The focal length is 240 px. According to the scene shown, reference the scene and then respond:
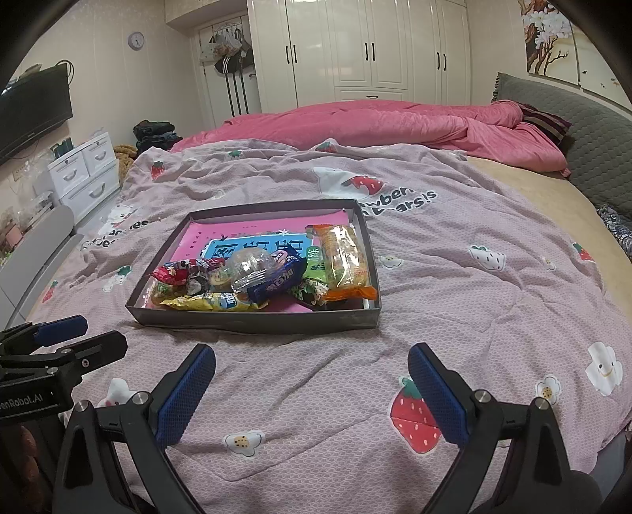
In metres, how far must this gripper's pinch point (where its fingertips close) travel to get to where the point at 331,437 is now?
0.09

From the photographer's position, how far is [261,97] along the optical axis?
2.03 metres

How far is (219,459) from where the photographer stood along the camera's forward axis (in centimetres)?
14.8

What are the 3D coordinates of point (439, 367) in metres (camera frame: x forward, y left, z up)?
(0.082, -0.050, -0.036)

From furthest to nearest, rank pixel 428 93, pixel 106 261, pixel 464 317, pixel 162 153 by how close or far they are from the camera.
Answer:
pixel 428 93
pixel 162 153
pixel 106 261
pixel 464 317

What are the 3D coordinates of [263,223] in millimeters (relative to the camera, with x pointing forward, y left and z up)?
(392, 82, 89)

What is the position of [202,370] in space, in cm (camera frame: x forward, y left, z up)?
(9.3, 4.9, -4.1)

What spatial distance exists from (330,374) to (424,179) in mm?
444

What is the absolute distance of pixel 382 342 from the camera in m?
0.22

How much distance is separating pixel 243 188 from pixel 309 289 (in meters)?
0.34

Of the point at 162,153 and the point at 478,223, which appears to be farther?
the point at 162,153

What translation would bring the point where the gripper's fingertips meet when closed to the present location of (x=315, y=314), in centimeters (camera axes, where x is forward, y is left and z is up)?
(8.9, -0.1, 0.3)

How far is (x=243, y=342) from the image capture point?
0.24m

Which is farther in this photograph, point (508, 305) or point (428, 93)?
point (428, 93)

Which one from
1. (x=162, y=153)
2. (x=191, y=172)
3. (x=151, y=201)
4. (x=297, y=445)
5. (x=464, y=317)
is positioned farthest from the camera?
(x=162, y=153)

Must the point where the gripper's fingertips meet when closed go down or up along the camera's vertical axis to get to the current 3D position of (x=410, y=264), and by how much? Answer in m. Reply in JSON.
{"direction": "up", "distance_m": 0.051}

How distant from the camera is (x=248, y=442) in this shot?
154 mm

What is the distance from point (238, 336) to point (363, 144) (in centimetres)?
69.1

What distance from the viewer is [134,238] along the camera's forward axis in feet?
1.23

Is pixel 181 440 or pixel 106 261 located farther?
pixel 106 261

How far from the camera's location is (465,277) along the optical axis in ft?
0.84

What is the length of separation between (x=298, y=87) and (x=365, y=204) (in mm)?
2415

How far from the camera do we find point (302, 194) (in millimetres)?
453

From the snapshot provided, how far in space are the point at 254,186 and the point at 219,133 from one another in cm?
57.2

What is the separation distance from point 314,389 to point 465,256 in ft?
0.81

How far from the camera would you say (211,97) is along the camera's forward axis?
240.2 centimetres

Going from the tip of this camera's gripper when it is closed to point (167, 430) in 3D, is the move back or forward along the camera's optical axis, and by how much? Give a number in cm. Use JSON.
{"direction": "back", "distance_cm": 7.3}
